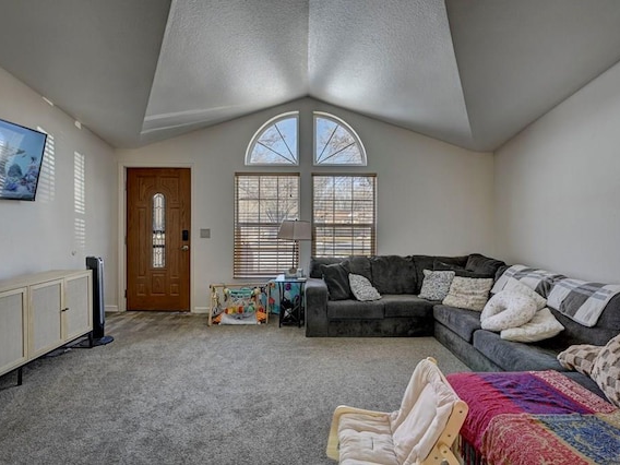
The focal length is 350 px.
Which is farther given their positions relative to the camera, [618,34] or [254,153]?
[254,153]

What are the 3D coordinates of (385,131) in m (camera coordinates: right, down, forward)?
(1.10, -1.46, 5.08)

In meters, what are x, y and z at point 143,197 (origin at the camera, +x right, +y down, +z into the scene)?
(-2.42, -0.51, 5.09)

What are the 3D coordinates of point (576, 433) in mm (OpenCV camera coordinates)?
(1054, 796, 1383)

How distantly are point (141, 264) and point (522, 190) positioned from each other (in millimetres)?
5195

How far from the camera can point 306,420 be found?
2244mm

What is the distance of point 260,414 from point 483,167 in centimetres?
449

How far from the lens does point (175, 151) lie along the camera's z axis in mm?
5047

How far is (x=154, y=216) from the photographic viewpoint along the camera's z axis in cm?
509

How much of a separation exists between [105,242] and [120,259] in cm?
37

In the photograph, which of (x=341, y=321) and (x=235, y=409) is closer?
(x=235, y=409)

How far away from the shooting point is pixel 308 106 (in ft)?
16.8

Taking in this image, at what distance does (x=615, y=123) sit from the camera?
2817 millimetres

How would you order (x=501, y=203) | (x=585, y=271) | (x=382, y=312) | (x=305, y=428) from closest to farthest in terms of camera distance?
(x=305, y=428) → (x=585, y=271) → (x=382, y=312) → (x=501, y=203)

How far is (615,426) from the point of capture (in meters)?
1.48

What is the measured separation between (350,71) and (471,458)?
3665 millimetres

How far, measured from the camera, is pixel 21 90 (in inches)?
126

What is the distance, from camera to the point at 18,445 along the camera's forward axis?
77.6 inches

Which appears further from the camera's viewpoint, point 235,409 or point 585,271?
point 585,271

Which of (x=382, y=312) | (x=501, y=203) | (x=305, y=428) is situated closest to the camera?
(x=305, y=428)

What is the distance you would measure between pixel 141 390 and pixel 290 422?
125cm

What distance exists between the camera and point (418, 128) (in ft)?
16.0

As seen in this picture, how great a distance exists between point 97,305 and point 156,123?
7.39ft
